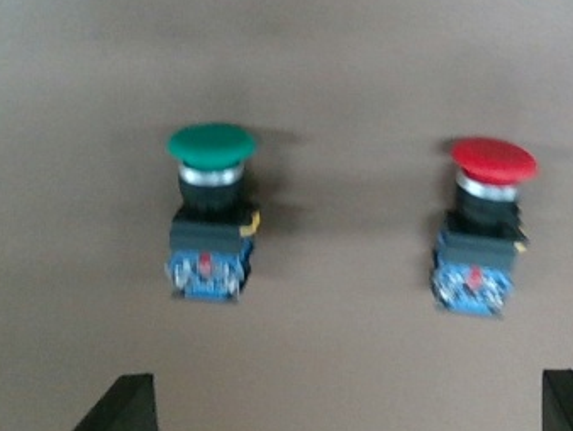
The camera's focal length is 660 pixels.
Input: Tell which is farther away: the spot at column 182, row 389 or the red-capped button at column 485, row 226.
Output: The spot at column 182, row 389.
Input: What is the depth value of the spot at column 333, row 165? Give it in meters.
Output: 0.313 m.
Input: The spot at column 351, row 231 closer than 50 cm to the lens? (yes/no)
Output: Yes.
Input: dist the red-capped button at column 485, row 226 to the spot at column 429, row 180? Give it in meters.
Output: 0.036 m.
